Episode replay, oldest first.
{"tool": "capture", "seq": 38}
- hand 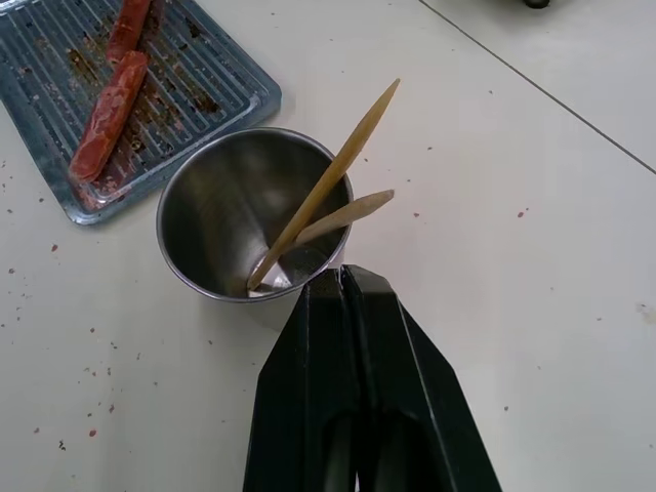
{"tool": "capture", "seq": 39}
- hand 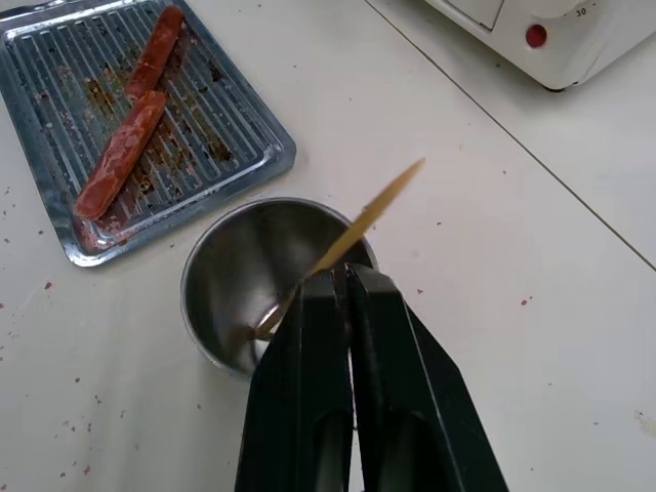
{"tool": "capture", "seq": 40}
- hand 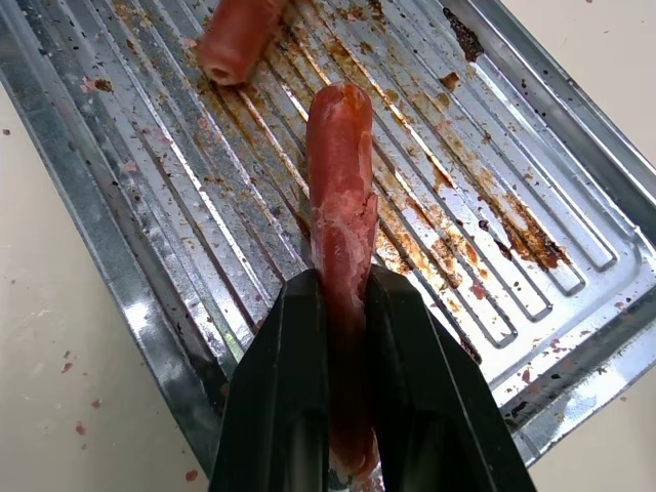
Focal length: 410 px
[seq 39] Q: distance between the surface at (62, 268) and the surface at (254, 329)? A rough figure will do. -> 13 cm
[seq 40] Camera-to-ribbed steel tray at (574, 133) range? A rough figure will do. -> 14 cm
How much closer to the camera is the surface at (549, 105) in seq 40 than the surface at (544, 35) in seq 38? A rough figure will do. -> 15 cm
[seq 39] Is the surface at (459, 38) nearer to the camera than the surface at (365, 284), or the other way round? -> the surface at (365, 284)
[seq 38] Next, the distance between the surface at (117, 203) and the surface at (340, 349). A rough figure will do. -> 22 cm
